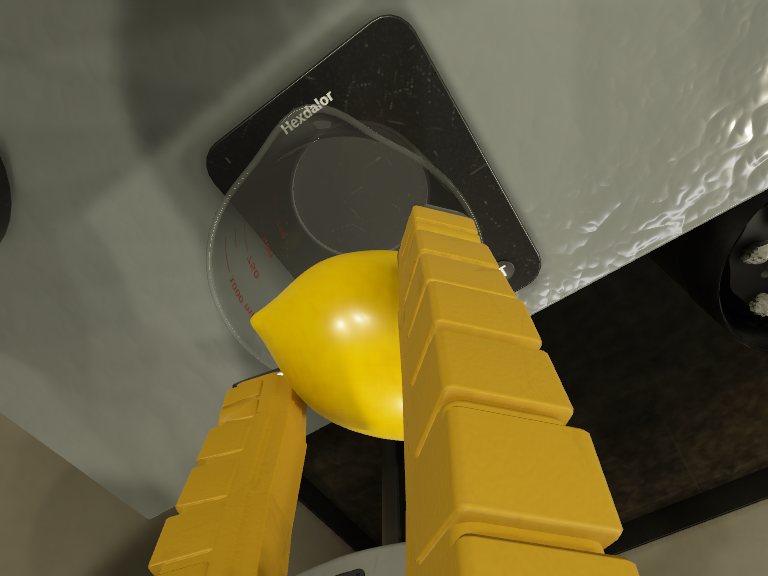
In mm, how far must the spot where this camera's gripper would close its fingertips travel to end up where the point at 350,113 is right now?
214

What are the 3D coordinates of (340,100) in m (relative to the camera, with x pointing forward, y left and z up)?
(0.294, 0.029, 0.123)

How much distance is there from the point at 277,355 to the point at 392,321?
0.037 metres

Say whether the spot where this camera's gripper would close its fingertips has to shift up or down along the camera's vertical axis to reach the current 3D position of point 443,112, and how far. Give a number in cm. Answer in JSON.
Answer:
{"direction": "up", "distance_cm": 14.1}

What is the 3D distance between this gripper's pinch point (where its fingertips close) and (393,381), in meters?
0.024

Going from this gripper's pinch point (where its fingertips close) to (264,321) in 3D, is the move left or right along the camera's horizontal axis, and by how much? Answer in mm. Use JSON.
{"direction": "left", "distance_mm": 38}

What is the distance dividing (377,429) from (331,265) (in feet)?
0.157

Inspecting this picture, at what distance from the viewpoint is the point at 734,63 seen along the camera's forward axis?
11.92 inches

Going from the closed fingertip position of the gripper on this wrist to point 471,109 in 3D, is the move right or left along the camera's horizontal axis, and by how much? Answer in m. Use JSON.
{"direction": "right", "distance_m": 0.058}

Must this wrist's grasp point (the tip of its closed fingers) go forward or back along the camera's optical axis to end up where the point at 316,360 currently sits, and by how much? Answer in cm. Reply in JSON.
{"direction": "back", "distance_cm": 2.1}

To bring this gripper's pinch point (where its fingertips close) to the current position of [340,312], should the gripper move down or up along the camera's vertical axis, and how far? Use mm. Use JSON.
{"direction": "up", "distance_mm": 18}

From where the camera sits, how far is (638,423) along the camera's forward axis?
161.4 cm

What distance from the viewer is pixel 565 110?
1.034 ft

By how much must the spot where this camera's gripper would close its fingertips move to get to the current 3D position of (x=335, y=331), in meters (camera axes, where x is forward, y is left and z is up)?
(-0.023, 0.016, 0.013)

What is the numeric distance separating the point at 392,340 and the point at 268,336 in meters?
0.039

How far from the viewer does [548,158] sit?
0.330 meters

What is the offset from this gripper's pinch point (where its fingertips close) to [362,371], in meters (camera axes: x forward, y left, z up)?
(-0.024, 0.008, 0.003)

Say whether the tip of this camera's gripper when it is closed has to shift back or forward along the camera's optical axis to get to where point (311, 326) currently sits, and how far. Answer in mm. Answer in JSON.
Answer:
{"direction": "back", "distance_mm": 20}

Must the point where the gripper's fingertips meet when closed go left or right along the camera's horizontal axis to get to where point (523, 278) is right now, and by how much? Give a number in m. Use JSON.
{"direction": "right", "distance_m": 0.107}

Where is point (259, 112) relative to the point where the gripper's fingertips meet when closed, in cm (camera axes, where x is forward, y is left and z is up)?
(15.8, 8.6, 14.1)
